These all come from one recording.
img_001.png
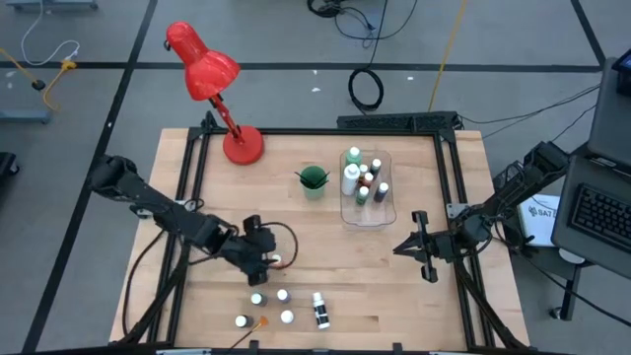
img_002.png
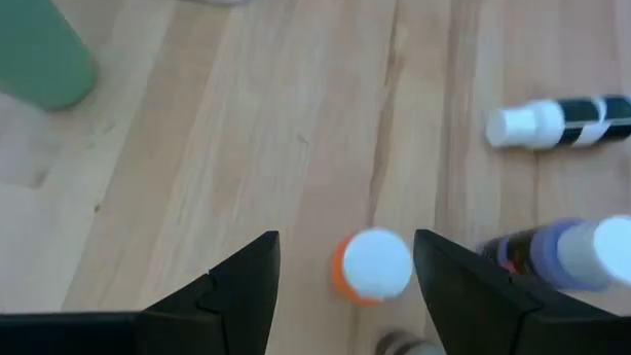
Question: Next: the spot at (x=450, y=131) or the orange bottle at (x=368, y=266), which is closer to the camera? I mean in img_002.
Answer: The orange bottle at (x=368, y=266) is the nearer one.

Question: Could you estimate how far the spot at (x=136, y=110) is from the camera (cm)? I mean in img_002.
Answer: 25.6 centimetres from the camera.

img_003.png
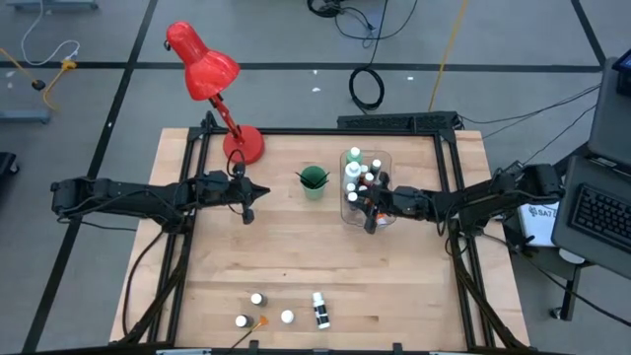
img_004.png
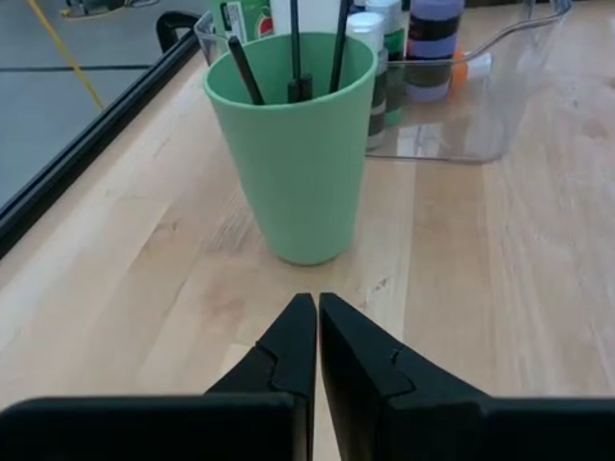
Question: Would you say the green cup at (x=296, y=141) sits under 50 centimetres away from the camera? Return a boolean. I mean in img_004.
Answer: true

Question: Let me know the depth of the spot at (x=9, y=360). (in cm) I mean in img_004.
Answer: Somewhere near 24.4 centimetres.

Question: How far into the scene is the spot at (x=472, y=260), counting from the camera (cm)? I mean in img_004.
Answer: Somewhere near 27.1 centimetres.

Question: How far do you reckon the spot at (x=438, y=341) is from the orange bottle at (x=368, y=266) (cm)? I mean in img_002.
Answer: About 12.2 centimetres.

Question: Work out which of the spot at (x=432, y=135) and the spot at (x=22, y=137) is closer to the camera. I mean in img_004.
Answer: Should be the spot at (x=432, y=135).

